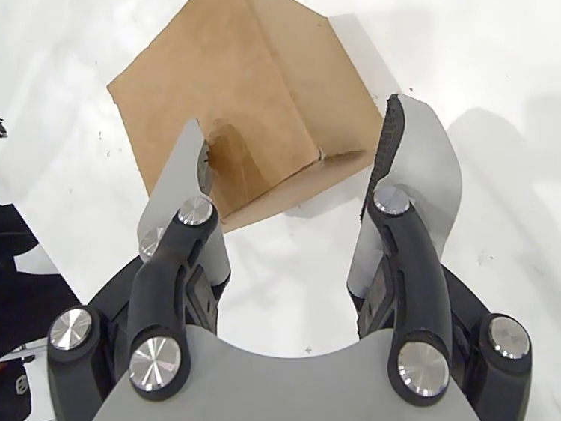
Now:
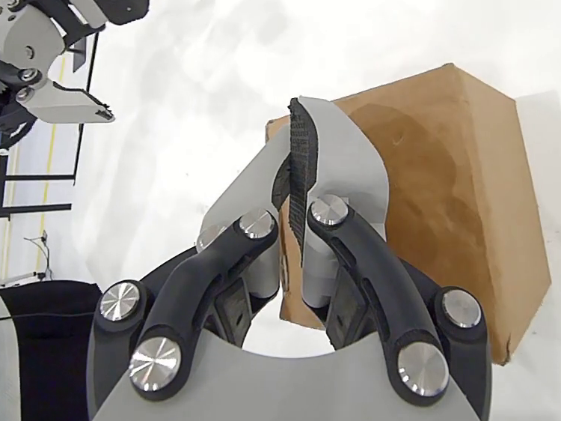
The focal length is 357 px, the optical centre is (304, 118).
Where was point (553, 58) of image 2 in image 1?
out of view
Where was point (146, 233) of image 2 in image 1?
[49, 122]
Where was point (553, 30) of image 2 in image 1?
out of view
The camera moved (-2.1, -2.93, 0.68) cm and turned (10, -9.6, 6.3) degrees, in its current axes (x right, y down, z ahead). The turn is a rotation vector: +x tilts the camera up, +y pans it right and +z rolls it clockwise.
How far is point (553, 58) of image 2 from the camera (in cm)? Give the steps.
Same point in image 1: out of view, so can't triangulate
Estimated depth ≈ 14.7 cm
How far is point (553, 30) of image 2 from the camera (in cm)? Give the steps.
Same point in image 1: out of view, so can't triangulate
Estimated depth ≈ 14.8 cm
